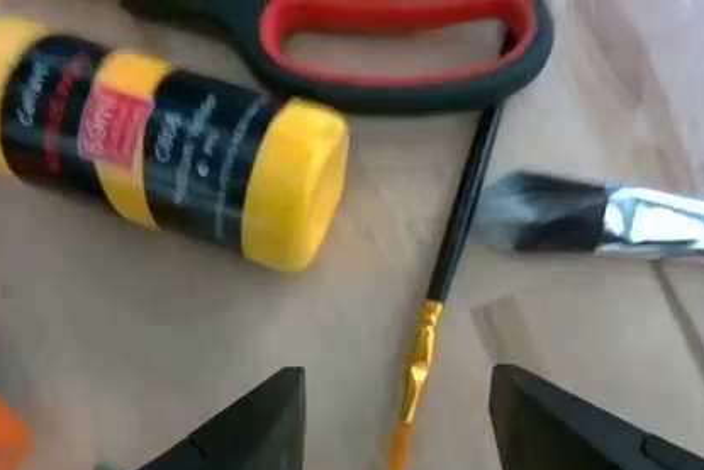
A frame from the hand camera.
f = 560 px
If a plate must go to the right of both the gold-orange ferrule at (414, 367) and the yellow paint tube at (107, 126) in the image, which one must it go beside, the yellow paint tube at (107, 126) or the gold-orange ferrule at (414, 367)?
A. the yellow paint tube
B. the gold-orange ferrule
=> B.
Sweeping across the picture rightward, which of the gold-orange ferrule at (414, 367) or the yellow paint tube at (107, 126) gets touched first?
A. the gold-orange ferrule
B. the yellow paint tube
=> B.
